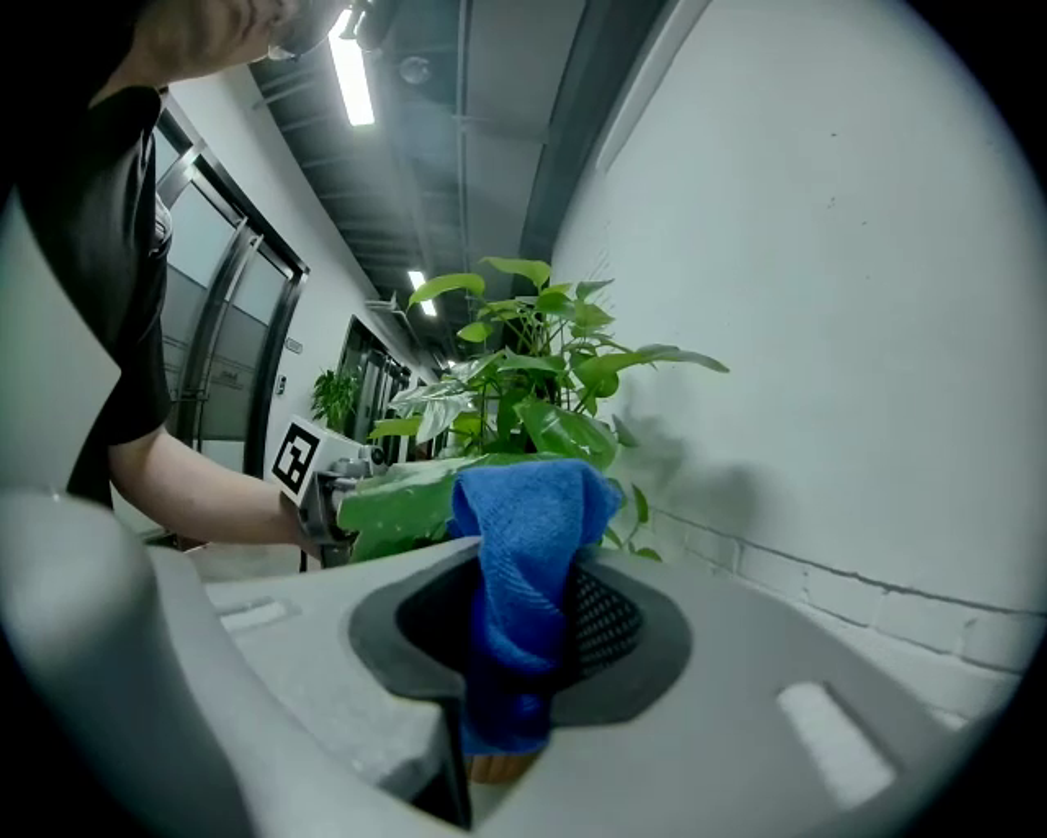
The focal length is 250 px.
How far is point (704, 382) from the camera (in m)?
0.460
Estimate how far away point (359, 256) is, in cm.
266.5
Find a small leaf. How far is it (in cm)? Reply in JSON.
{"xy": [475, 333], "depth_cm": 54.7}
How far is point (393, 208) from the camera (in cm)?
197.8
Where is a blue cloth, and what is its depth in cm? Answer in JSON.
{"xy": [532, 513], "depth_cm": 8.5}
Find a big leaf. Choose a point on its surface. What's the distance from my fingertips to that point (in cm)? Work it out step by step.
Where the fingertips would meet: at (510, 534), depth ≈ 10.7 cm
Big leaf: at (553, 429), depth ≈ 30.0 cm
Forward = object depth - fingertip depth = 30.0 - 10.7 = 19.3 cm
Right of the fingertips ≈ 4.1 cm
Down from the fingertips ≈ -4.0 cm
Total distance = √(forward² + right² + down²) = √(19.3² + 4.1² + (-4.0)²) = 20.1 cm
